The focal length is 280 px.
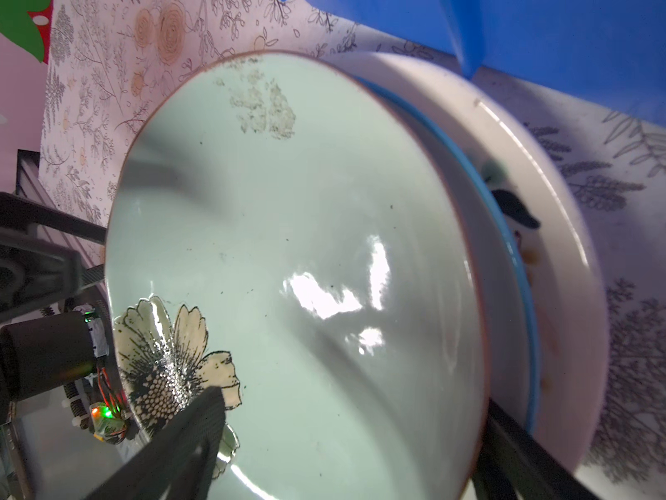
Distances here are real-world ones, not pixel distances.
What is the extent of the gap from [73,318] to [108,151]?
0.506 feet

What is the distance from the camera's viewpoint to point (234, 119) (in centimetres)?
11.8

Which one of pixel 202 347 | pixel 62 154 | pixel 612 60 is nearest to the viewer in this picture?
pixel 612 60

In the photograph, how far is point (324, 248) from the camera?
4.52 inches

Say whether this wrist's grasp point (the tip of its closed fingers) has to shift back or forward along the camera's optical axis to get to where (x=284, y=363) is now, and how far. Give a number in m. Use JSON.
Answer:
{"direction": "forward", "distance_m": 0.036}

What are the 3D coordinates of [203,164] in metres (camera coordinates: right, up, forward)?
(-0.061, 0.038, 0.134)

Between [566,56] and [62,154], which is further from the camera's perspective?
[62,154]

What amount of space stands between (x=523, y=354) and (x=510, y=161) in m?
0.06

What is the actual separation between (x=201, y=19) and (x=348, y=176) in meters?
0.18

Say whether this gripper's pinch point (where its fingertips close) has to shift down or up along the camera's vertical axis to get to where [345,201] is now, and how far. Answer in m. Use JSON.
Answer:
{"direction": "up", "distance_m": 0.065}

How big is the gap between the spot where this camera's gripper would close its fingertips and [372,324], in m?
0.03

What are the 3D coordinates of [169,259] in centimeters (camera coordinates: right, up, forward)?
(-8.8, -0.5, 15.5)

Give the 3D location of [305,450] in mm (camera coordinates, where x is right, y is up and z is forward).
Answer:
(-11, -81, 123)

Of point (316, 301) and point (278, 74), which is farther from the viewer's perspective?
point (316, 301)

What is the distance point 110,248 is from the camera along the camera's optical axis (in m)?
0.16

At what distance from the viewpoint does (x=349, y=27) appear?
0.429 ft

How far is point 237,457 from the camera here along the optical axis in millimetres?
136

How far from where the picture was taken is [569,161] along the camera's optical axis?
0.304ft

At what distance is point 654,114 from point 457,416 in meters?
0.10

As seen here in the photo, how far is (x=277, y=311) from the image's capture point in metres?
0.13

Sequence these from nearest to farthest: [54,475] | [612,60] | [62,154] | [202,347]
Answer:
[612,60]
[202,347]
[62,154]
[54,475]

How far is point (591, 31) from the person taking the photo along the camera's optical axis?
83mm

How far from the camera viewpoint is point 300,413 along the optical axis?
12.6 centimetres

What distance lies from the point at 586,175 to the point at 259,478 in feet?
0.57

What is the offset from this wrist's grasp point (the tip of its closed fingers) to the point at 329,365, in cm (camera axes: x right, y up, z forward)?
(-0.3, 0.3, 2.4)

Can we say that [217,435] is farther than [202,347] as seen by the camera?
No
